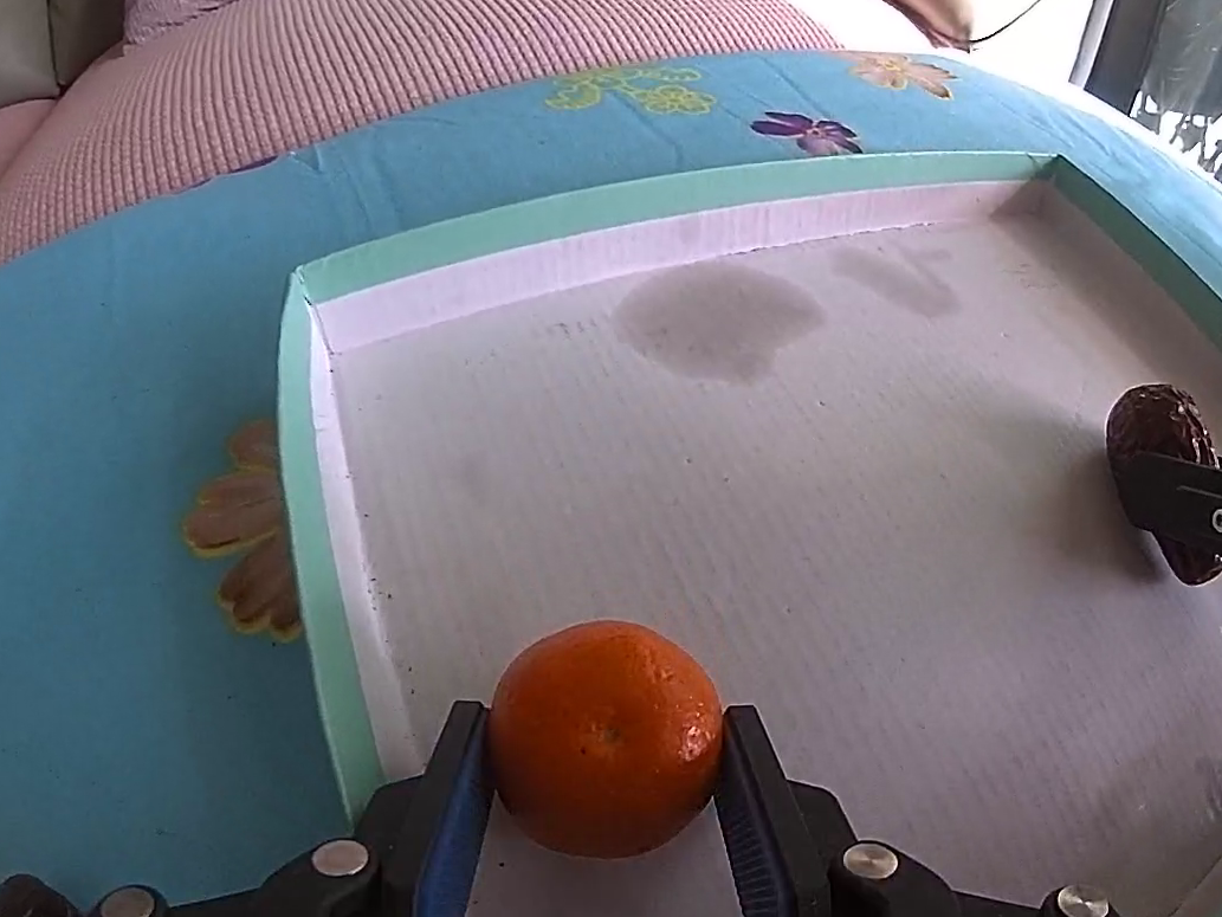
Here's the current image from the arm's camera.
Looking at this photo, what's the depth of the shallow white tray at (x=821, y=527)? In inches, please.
The shallow white tray at (x=821, y=527) sits about 6.4 in away.
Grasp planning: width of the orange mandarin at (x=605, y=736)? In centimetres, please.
About 3.6 cm, judging by the image.
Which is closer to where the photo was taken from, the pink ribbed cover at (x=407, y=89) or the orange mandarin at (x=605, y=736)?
It looks like the orange mandarin is nearer.
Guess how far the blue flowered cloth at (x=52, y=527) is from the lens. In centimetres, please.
16.8 cm, roughly.
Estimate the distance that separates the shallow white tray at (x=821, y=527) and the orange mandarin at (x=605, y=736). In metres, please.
About 0.084 m apart.
